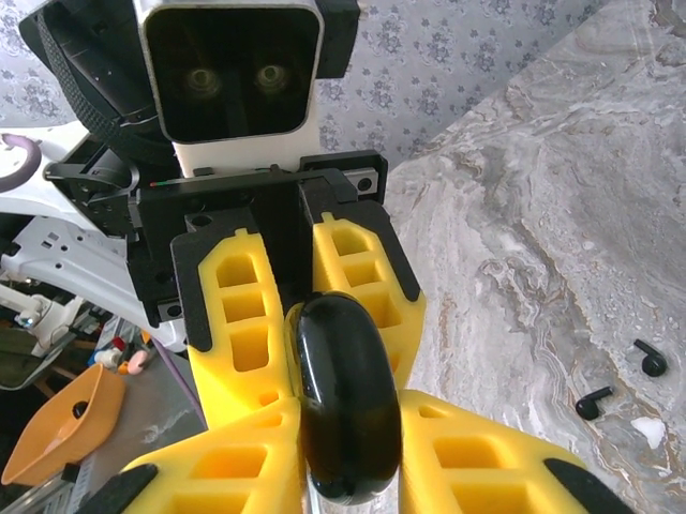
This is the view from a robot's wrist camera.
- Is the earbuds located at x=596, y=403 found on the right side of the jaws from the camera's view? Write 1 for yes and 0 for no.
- 1
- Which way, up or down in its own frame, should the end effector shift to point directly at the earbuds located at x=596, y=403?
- down
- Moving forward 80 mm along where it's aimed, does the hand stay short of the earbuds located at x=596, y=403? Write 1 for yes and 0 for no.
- 1
